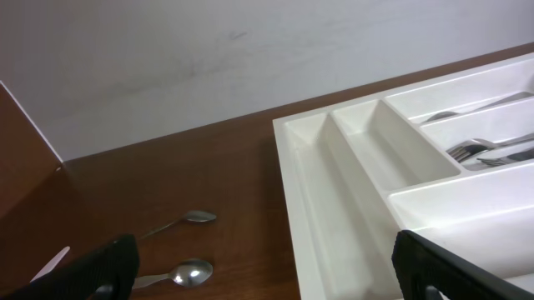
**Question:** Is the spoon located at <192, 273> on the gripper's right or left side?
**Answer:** Left, as far as I can tell.

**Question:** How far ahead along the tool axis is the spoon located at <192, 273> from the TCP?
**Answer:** Around 13 cm to go.

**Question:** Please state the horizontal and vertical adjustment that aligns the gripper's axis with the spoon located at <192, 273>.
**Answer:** It's 8 cm to the left and 17 cm down.

